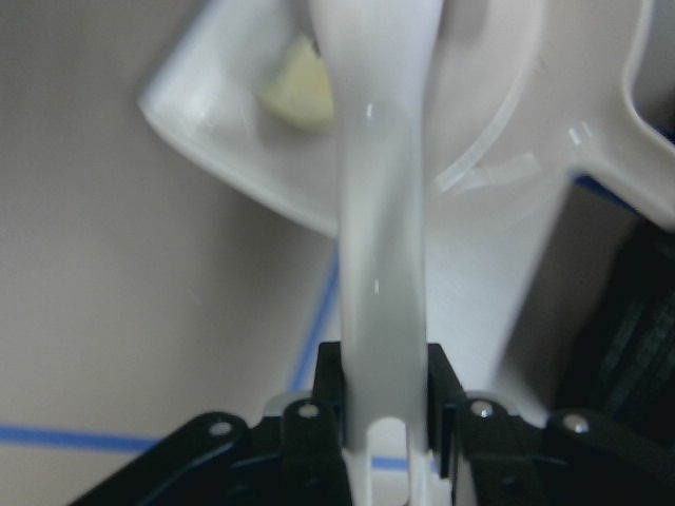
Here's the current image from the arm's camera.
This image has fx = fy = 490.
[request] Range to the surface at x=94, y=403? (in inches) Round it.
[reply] 10 in
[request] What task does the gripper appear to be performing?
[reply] It appears to be sweeping a small item into a dustpan with a handled tool.
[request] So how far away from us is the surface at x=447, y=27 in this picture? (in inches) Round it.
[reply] 11 in
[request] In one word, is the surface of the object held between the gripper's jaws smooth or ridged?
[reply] Smooth
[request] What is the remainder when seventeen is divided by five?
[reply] Two
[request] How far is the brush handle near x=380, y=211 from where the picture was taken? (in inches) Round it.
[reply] 5 in
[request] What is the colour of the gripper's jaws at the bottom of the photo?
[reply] Black
